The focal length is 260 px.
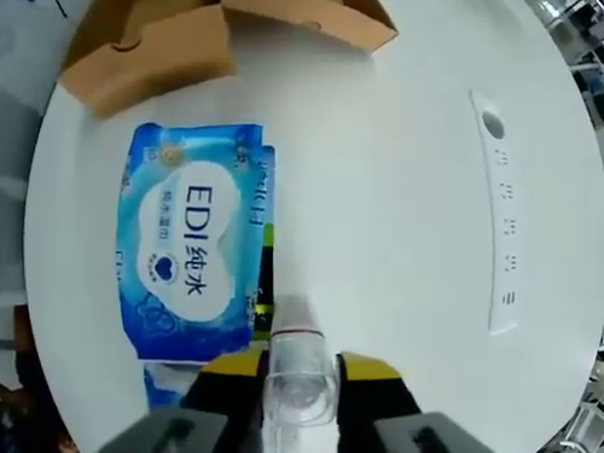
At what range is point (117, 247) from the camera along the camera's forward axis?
0.515 feet

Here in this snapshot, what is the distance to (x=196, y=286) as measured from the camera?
15.8cm

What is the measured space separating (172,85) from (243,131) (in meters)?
0.113

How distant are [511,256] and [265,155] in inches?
11.38

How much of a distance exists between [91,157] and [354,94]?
0.275m

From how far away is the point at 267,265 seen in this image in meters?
0.197

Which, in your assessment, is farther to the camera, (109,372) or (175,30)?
(109,372)

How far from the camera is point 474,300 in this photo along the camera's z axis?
0.704 feet

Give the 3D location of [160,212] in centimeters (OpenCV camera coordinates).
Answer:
(-9.8, -1.1, 15.7)

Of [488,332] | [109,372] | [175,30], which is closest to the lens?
[175,30]

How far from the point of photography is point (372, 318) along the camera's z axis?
0.203m

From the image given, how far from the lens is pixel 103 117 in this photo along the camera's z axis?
193mm

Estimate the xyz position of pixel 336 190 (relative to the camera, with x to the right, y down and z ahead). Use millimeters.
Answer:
(29, -30, 209)

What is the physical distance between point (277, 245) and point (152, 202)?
10.1cm

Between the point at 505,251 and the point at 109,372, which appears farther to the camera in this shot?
the point at 505,251

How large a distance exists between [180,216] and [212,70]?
14.1 cm

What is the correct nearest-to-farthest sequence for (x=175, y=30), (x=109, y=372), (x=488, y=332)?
(x=175, y=30), (x=109, y=372), (x=488, y=332)

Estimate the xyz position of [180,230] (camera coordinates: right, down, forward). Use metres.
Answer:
(-0.082, 0.002, 0.158)

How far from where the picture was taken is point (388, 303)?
0.206 metres

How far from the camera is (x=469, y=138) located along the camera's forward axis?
9.01 inches

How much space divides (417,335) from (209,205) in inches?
8.25

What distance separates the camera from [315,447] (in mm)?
187

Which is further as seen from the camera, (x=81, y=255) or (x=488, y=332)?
(x=488, y=332)
